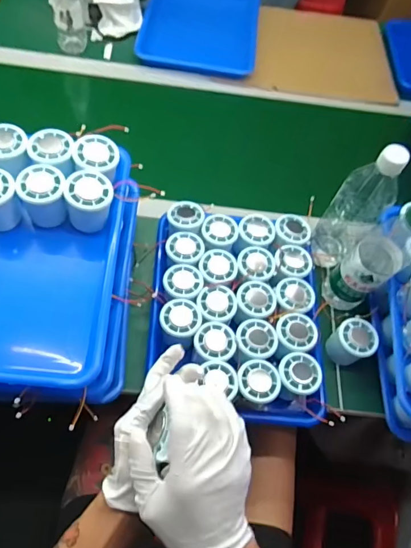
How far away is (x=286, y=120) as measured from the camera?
2.786ft

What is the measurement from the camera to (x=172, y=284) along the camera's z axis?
591 millimetres

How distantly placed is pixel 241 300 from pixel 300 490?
0.754 m

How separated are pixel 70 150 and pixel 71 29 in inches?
19.23

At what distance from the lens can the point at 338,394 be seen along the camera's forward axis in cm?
61.4

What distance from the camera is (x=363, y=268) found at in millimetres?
585

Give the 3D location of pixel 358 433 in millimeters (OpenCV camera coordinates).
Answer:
(353, 371, 968)

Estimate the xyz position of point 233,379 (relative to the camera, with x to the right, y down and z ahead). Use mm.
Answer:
(36, 136, 534)

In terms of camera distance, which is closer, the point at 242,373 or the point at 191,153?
the point at 242,373

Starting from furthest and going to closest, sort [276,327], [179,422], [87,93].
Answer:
[87,93], [276,327], [179,422]

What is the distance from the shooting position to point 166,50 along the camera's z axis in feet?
3.007

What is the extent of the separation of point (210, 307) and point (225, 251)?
9.6 centimetres

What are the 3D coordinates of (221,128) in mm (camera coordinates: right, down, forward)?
(31, -306, 919)

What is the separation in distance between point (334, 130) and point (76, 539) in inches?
30.84

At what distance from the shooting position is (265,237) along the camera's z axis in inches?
25.94

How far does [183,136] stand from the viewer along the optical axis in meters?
0.969

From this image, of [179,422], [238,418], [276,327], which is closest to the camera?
[179,422]

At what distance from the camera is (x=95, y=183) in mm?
506

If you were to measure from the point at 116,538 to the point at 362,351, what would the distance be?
0.405 m

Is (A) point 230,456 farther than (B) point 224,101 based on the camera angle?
No

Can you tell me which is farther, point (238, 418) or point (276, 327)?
point (276, 327)

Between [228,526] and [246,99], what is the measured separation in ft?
2.566

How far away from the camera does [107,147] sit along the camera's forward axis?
53.9cm
